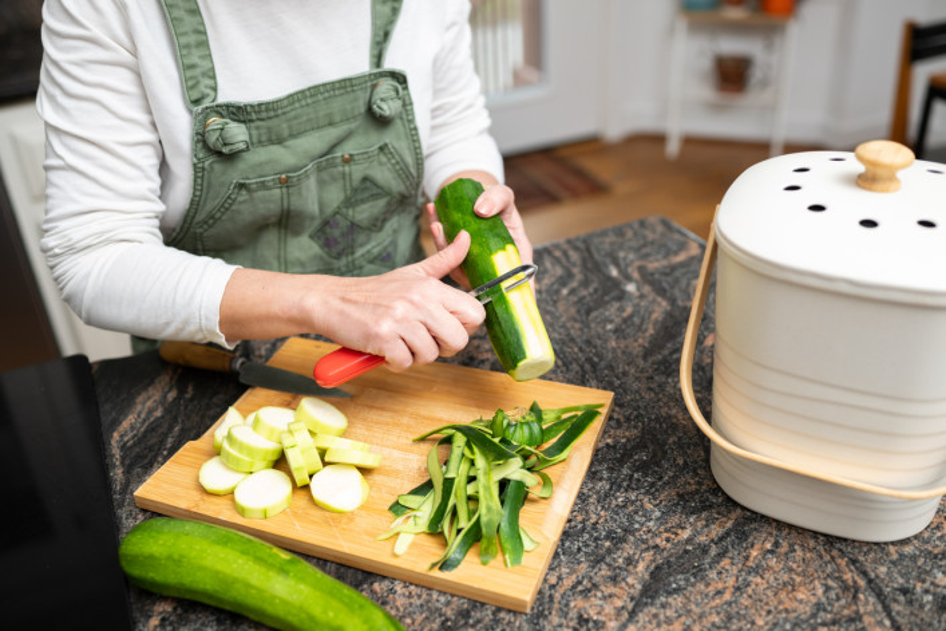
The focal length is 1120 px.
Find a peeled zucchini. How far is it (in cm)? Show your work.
Location: (490, 264)
Endpoints: (455, 181), (535, 377)
Span in the image = sqrt((535 - 455)**2 + (377 - 181)**2) = 212 px
Physical span ~ 14.5 cm
Distance from the camera = focal length * physical span / span in the image = 1120 * 14.5 / 212 = 76.6 cm
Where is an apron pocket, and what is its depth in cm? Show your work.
Location: (320, 217)
Endpoints: (197, 236), (416, 201)
Span in the image = sqrt((416 - 197)**2 + (236 - 201)**2) = 222 px
Physical span ~ 18.7 cm
Distance from the camera = focal length * physical span / span in the image = 1120 * 18.7 / 222 = 94.3 cm
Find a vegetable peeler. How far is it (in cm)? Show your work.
Location: (365, 361)
Endpoints: (317, 379), (537, 267)
Span in the image = sqrt((537 - 317)**2 + (379 - 267)**2) = 247 px
Physical span ~ 16.5 cm
Distance from the camera = focal length * physical span / span in the image = 1120 * 16.5 / 247 = 74.8 cm
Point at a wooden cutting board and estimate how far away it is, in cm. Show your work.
Location: (396, 474)
Endpoints: (135, 495), (585, 470)
Span in the image = sqrt((585 - 135)**2 + (495 - 470)**2) = 451 px
Physical span ~ 29.5 cm
Distance from the camera = focal length * physical span / span in the image = 1120 * 29.5 / 451 = 73.3 cm
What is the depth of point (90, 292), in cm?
79.6
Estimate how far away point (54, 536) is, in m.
0.705
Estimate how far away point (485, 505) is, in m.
0.679
